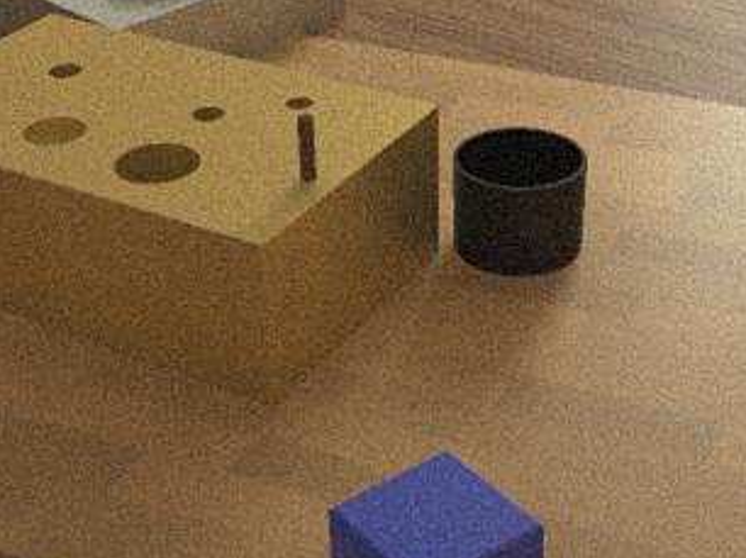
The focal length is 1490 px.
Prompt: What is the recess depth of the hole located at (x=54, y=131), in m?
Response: 0.005 m

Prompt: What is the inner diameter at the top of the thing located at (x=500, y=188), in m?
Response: 0.050 m

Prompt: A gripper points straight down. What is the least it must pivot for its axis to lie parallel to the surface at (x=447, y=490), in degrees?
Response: 90°

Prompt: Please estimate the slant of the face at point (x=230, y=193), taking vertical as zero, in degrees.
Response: 90°

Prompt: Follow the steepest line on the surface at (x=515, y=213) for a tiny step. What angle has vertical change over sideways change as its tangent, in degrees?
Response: 90°

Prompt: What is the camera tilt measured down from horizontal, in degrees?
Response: 32°

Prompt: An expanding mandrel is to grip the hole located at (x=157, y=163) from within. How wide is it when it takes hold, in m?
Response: 0.032 m

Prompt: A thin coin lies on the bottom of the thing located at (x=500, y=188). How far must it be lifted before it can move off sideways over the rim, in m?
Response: 0.037 m

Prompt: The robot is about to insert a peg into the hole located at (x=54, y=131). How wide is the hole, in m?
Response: 0.024 m

